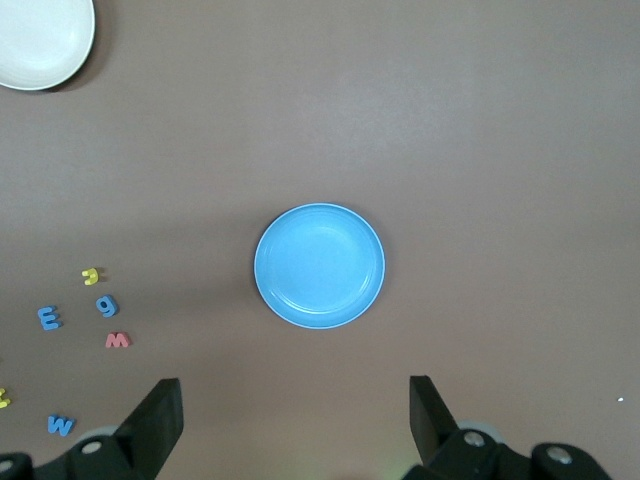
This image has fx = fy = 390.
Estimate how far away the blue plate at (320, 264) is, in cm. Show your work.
True size ≈ 19.9 cm
Opposite edges: (254, 266), (385, 266)
Size in the image = 385 − 254 = 131 px
Distance from the camera = focal length × true size / size in the image = 390 × 19.9 / 131 = 59.2 cm
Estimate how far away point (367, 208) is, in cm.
59.4
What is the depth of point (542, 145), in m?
0.581
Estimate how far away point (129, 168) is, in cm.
57.2
